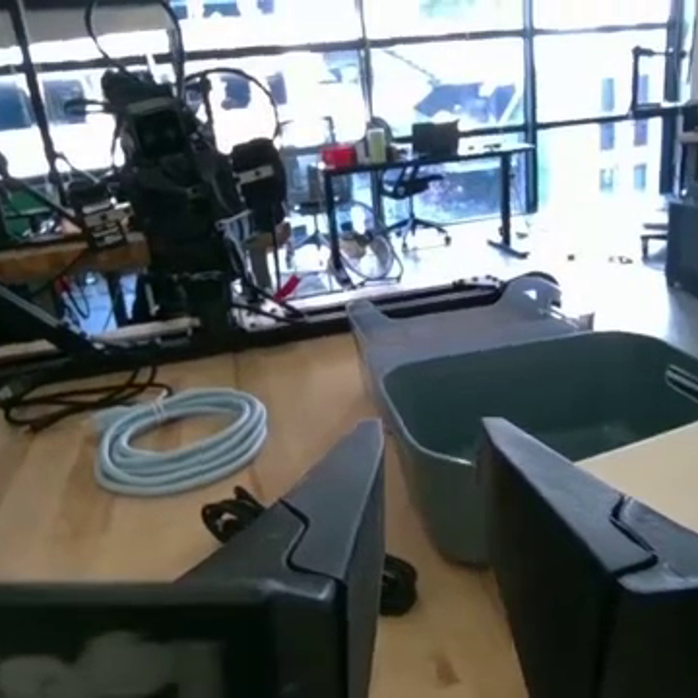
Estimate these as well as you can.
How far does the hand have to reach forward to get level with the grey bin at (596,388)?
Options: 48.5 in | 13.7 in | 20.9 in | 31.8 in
13.7 in
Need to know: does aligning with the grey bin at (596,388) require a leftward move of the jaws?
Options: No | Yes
No
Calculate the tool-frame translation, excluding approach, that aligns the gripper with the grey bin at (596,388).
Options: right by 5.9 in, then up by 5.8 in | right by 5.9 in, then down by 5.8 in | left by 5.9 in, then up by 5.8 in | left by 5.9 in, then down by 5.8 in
right by 5.9 in, then down by 5.8 in
